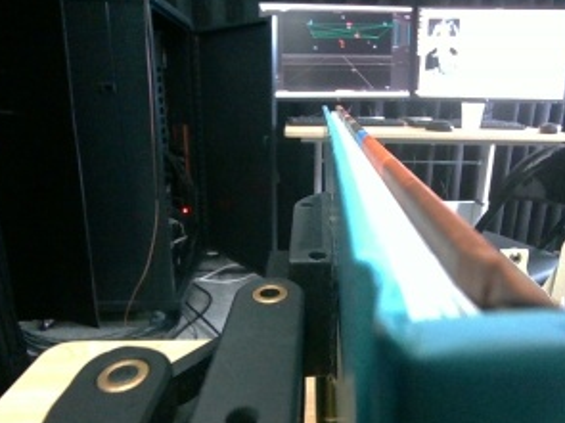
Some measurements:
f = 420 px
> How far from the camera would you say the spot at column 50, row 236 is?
Approx. 130.3 centimetres.
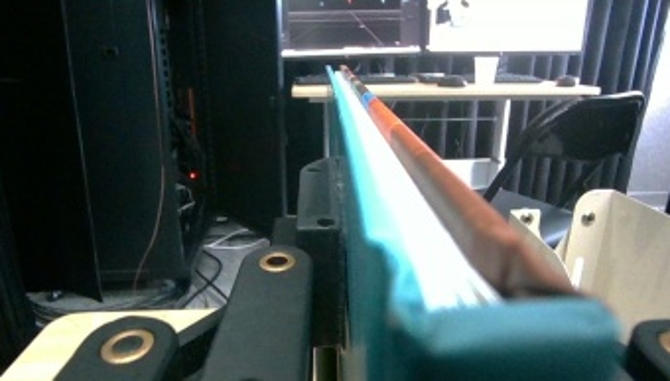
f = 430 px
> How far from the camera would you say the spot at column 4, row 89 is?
Approx. 111.8 centimetres.
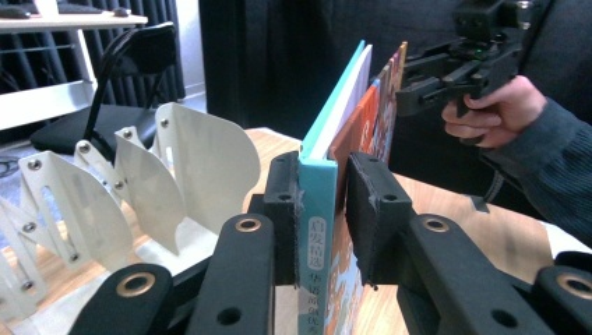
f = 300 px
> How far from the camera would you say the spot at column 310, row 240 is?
Approx. 8.4 centimetres.
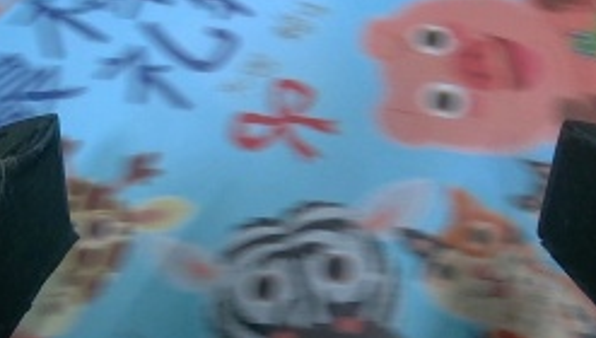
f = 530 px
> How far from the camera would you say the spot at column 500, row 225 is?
Approx. 12.3 centimetres.
